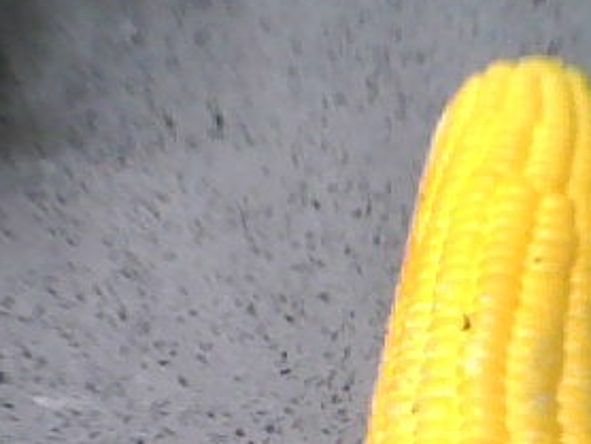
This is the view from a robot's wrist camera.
**Question:** How far is the surface at (x=194, y=192) away from the surface at (x=288, y=302) (centimetres)? Leave out the unit.
**Answer:** 4.4

**Question:** Need depth of the surface at (x=577, y=292) from the camera. Answer in centimetres. Leave out the unit.
**Answer:** 19.6

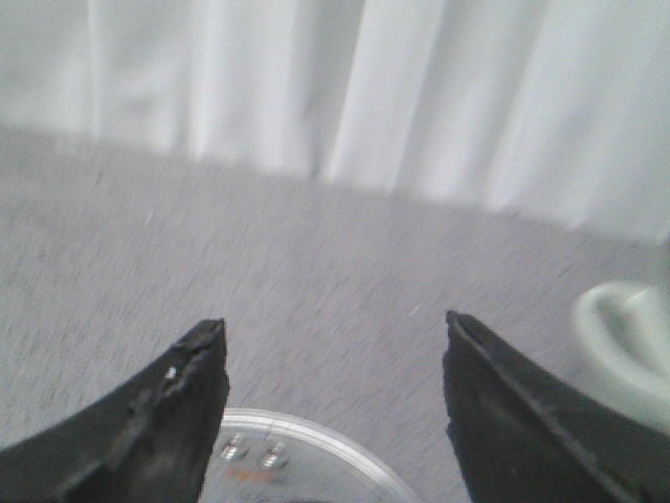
**Question:** How far is the surface at (x=178, y=226) away from the surface at (x=291, y=212) (centimetres)? Leave out the unit.
**Answer:** 12.1

**Question:** Need depth of the surface at (x=158, y=292) from the camera. Answer in centimetres. Leave out the unit.
**Answer:** 41.5

